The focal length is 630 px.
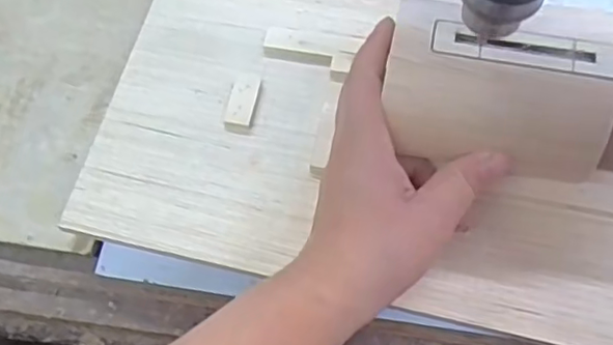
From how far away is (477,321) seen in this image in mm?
324

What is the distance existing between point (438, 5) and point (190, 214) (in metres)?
0.17

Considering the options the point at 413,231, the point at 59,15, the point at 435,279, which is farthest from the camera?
the point at 59,15

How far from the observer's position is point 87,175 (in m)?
0.36

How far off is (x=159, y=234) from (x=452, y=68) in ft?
0.58

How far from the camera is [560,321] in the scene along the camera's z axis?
322 millimetres

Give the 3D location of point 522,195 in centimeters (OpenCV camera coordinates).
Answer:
(11.3, 1.2, 34.1)

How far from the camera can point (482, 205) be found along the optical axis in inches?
13.35

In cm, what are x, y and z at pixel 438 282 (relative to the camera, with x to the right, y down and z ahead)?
(6.7, 5.6, 33.1)

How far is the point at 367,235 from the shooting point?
0.28 meters

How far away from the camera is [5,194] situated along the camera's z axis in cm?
38.0

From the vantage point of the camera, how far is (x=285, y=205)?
0.35m

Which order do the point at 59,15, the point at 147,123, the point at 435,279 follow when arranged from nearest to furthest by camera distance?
the point at 435,279 → the point at 147,123 → the point at 59,15

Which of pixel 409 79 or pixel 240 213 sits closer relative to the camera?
pixel 409 79

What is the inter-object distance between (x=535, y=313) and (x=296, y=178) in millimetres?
141

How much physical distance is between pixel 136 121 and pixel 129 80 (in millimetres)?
31

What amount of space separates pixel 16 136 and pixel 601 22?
13.49 inches

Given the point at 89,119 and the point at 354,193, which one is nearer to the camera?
the point at 354,193

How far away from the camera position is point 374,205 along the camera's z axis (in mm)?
282

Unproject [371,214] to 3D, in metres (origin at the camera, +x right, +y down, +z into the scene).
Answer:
(0.028, 0.019, 0.281)

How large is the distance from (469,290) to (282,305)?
114 mm

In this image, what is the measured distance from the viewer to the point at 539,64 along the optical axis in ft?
0.95
